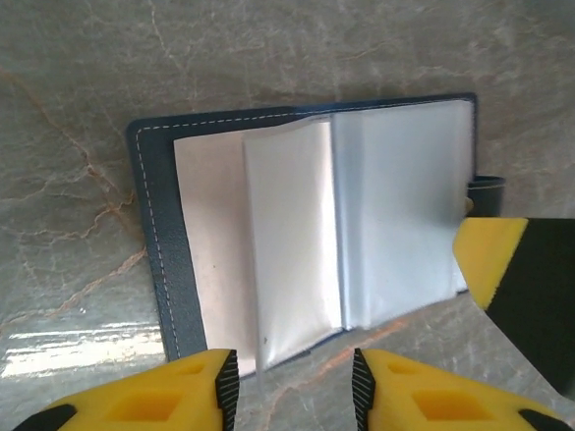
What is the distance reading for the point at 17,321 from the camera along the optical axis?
0.124 meters

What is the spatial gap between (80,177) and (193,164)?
3.6 centimetres

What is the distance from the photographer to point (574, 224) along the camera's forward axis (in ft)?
0.375

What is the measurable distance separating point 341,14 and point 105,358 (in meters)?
0.157

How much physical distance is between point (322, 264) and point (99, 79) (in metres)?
0.103

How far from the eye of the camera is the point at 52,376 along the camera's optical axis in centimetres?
13.2

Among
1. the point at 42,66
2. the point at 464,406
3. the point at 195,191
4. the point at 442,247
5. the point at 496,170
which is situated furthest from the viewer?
the point at 496,170

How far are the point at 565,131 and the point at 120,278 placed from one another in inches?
9.84

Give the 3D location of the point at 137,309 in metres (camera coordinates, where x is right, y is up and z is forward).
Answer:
(-0.055, -0.034, 0.140)

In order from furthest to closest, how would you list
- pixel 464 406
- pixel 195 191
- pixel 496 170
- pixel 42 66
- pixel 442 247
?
pixel 496 170 → pixel 442 247 → pixel 195 191 → pixel 42 66 → pixel 464 406

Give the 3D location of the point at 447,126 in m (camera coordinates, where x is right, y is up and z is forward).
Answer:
(0.071, 0.040, 0.172)

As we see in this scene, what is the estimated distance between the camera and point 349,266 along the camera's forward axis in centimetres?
16.3

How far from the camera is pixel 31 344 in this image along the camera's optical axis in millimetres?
127

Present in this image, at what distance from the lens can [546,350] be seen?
0.118m

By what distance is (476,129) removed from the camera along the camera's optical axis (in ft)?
0.625

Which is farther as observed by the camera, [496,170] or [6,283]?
[496,170]

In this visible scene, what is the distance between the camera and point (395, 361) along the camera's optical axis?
0.264ft

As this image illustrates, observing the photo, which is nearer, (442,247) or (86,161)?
(86,161)

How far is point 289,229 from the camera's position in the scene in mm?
151

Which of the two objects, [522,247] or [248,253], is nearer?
[522,247]

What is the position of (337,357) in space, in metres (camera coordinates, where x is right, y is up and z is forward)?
(0.024, -0.069, 0.185)

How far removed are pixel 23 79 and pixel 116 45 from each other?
0.093 feet

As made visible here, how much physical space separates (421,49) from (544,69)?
87 mm
